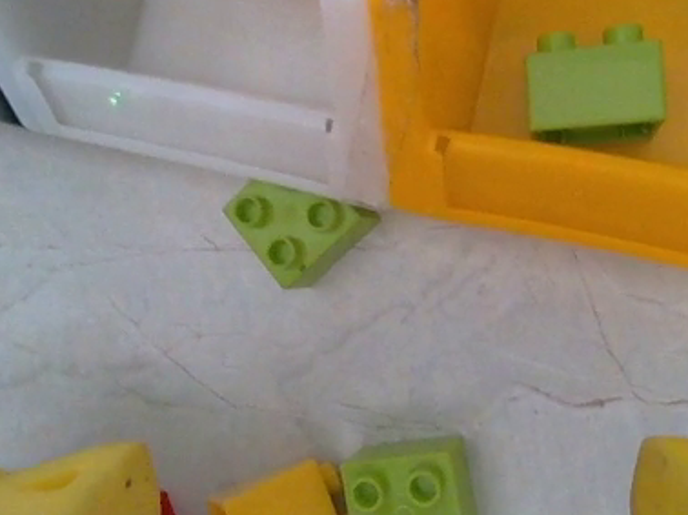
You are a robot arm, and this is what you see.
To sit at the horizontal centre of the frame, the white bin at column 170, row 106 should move right.
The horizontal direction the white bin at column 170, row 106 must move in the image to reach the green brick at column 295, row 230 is right.
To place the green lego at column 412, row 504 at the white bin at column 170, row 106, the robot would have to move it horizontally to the left in the image.
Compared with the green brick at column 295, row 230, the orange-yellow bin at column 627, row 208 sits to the right in the photo.
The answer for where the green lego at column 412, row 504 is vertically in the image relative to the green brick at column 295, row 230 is down.
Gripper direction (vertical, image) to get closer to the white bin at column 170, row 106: up.
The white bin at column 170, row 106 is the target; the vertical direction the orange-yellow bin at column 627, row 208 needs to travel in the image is up.
